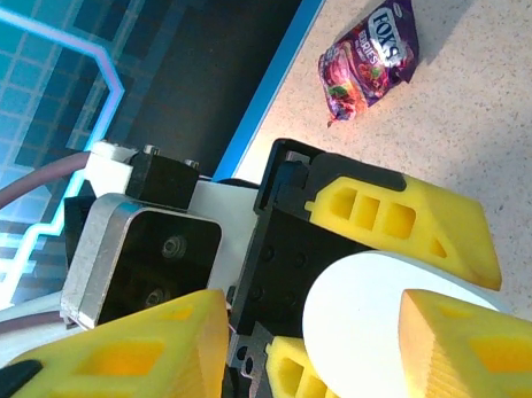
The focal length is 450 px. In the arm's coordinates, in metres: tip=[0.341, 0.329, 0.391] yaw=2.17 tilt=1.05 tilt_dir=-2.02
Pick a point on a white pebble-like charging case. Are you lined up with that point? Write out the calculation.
White pebble-like charging case: at (367, 319)
Where the gripper would land if it went straight down: (388, 315)
Error right in the image: about -0.007 m
Error up in the image: about -0.001 m
Image right, in the arm's axes = (cos(yaw), sin(yaw)) = (cos(2.17), sin(2.17)) = (-0.564, 0.826)
Image up, in the arm's axes = (-sin(yaw), cos(yaw)) = (-0.826, -0.564)
Move = error right * image right + error up * image up = -0.007 * (-0.564, 0.826) + (-0.001) * (-0.826, -0.564) = (0.005, -0.005) m
New position = tip + move = (0.341, 0.329) + (0.005, -0.005) = (0.346, 0.324) m
Distance to move = sqrt(0.005^2 + (-0.005)^2) = 0.007 m
Lined up (within 0.02 m)? 0.007 < 0.02, so yes
